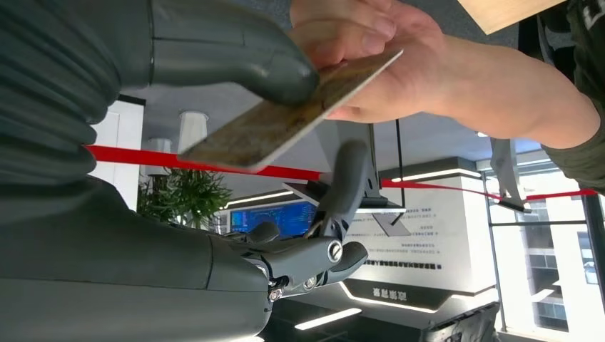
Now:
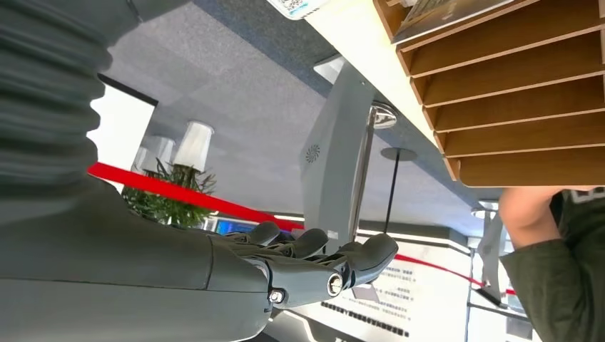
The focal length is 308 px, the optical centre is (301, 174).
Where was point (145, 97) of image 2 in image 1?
[133, 98]
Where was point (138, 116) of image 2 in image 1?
[131, 121]
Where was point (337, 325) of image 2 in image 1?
[373, 277]
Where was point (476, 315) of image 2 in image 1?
[499, 233]
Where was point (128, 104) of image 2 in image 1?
[117, 110]
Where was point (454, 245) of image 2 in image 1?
[464, 172]
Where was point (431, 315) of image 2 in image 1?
[458, 243]
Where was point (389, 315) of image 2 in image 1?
[419, 254]
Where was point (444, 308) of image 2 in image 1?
[469, 234]
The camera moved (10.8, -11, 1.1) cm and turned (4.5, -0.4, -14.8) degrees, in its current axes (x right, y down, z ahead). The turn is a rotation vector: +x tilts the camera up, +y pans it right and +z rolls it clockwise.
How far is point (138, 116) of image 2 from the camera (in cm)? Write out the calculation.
In image 1: (131, 121)
Lens distortion: small
Corrected for the turn = (131, 121) rotated by (-4.5, 0.4, 14.8) degrees = (152, 105)
Parallax in x = 152 - 138 = 14 px
Pixels from centre = 152 - 301 = -149 px
Depth = (focal length × move right - pixels from centre × move ahead) / parallax = (308 × 10.8 - (-149) × 1.1) / 14 = (3326.4 - (-163.9)) / 14 = 3490.3 / 14 = 249.3 cm
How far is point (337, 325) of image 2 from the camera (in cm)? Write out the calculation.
In image 1: (373, 277)
Lens distortion: small
Corrected for the turn = (373, 277) rotated by (-4.5, 0.4, 14.8) degrees = (345, 321)
Parallax in x = 345 - 337 = 8 px, too small to triangulate
Depth ≈ 569.8 cm
